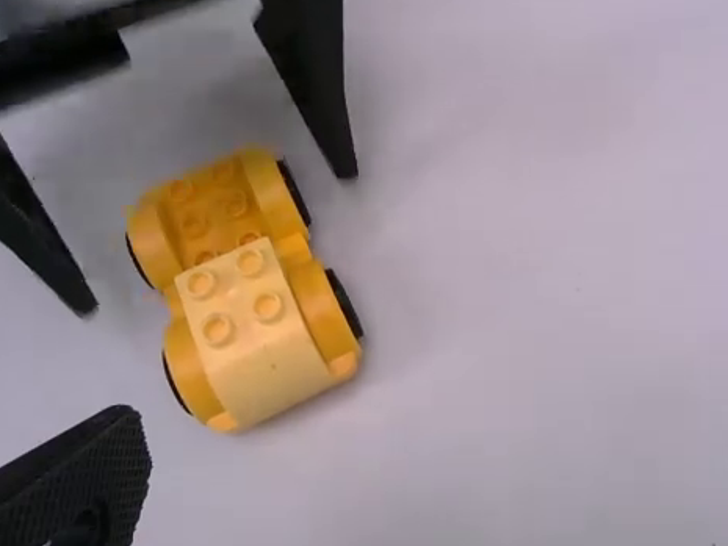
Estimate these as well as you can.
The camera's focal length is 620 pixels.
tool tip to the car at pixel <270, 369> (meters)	0.107
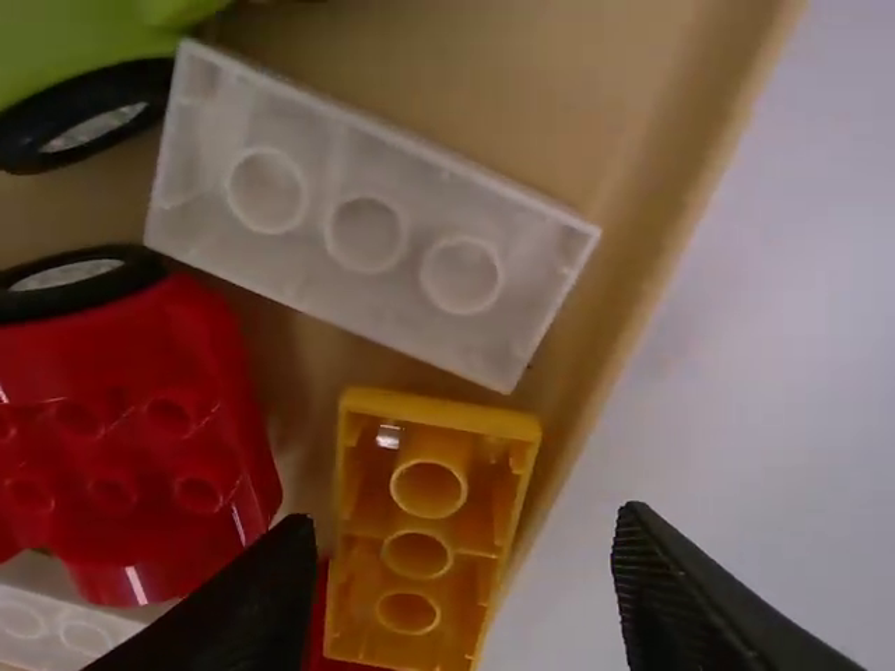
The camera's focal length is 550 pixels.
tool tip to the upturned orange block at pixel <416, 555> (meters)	0.016
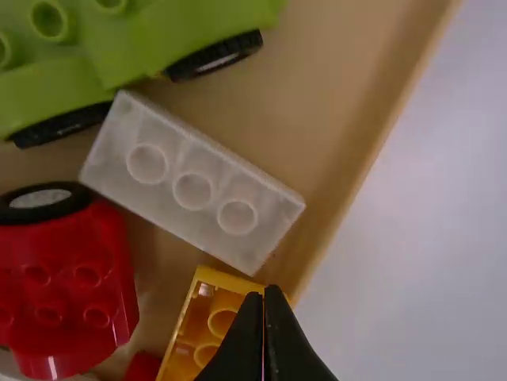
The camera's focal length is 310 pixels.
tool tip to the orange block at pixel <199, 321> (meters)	0.034
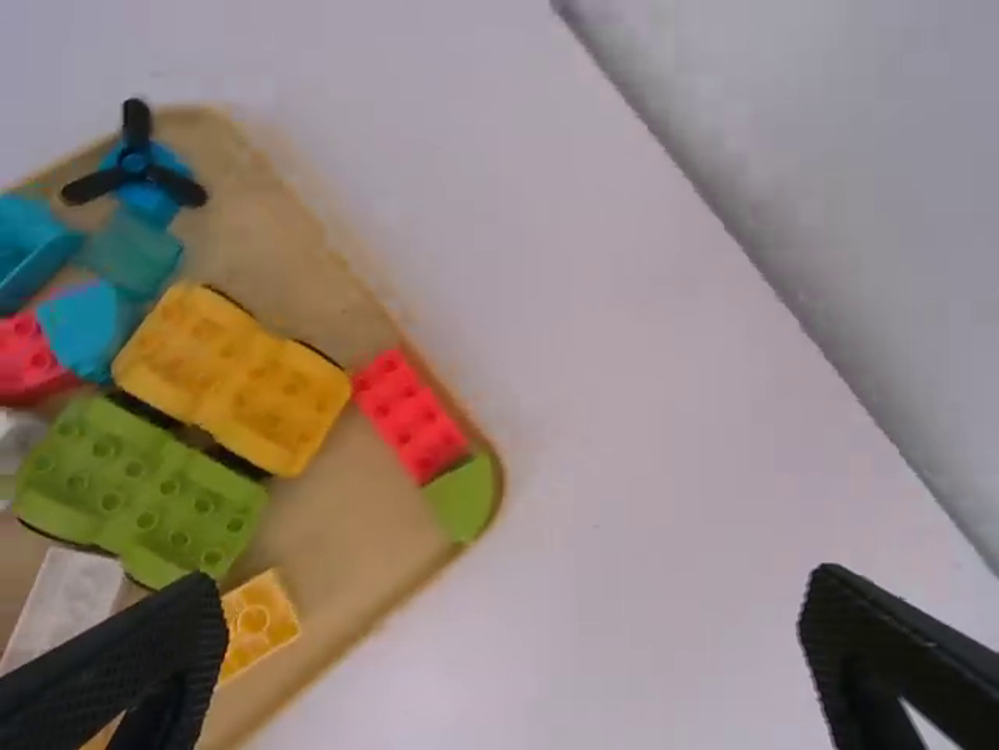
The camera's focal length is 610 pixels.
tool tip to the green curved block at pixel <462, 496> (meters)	0.193
